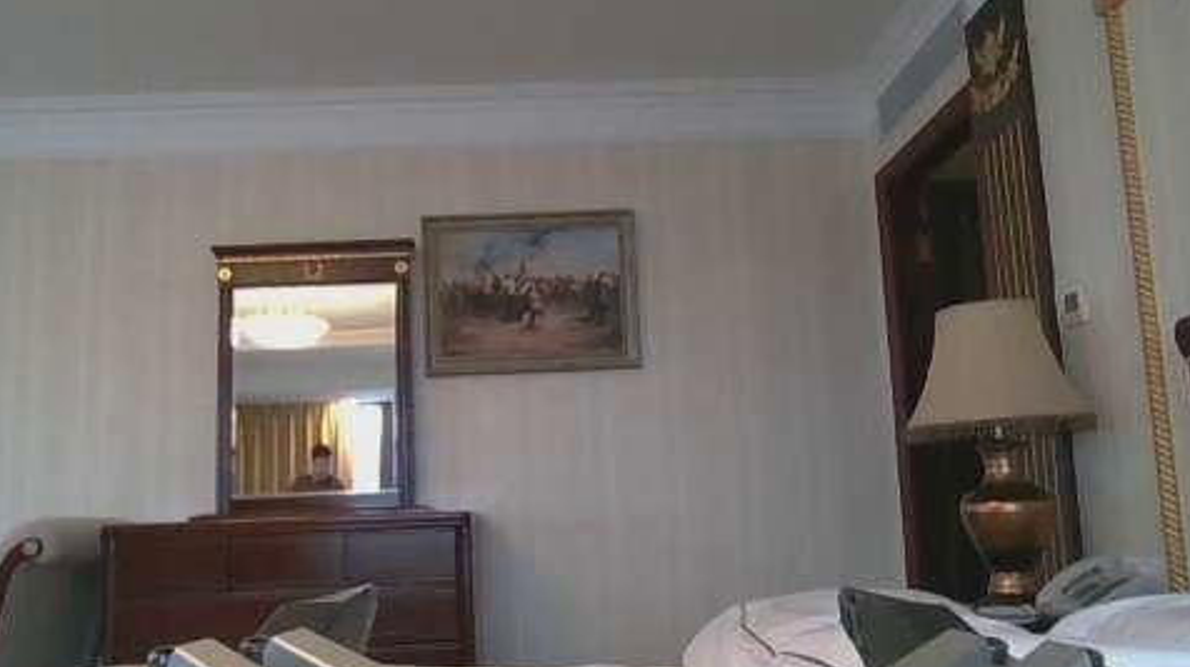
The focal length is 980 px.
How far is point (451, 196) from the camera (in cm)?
353.0
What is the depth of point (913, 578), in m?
3.285
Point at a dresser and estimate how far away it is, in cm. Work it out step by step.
Position in the image: (206, 575)
Opposite edges: (108, 587), (471, 587)
Size in pixels = 471 - 108 = 363 px
True size ~ 108.3 cm
Depth = focal length * true size / size in pixels = 980 * 108.3 / 363 = 292.4 cm
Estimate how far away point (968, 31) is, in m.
2.716
